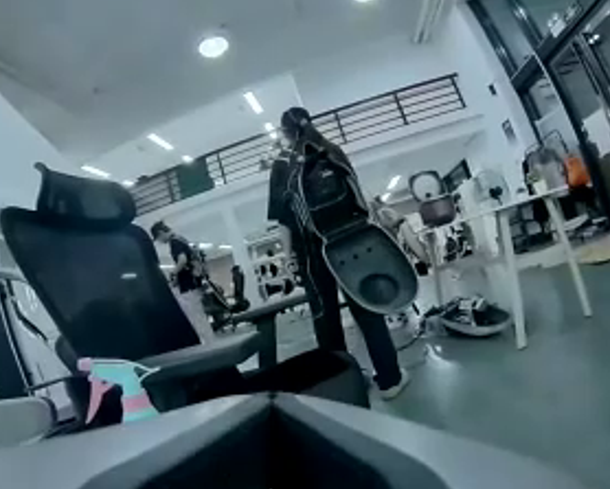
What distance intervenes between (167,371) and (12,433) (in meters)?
0.227

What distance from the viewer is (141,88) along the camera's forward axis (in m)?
5.571

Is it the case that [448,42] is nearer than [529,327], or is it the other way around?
[529,327]

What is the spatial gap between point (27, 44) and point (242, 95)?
3988 millimetres

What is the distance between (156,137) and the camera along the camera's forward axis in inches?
246.64

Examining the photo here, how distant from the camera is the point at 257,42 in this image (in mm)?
5391

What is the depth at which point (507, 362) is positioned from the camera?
142.3cm

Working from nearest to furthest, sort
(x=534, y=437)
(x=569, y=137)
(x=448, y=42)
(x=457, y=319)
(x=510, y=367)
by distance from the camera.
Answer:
(x=534, y=437), (x=510, y=367), (x=457, y=319), (x=569, y=137), (x=448, y=42)

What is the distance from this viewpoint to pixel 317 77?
6070 mm

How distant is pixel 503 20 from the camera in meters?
4.053

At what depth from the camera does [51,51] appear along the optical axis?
4.023m

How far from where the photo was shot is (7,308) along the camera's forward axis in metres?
1.145

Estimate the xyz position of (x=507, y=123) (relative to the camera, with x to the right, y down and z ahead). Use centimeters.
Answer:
(323.2, -187.9, 466.9)

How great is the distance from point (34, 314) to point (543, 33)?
590.3 centimetres

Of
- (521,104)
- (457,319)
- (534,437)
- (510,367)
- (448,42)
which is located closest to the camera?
(534,437)

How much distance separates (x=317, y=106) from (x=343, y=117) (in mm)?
585

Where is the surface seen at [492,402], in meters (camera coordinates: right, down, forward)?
(0.740, 0.617, 1.151)

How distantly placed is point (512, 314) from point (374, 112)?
487.5 centimetres

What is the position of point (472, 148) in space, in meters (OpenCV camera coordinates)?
(3.236, -1.828, 5.903)

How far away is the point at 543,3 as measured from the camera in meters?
3.175

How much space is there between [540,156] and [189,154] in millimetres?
6171

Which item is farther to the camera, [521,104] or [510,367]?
[521,104]
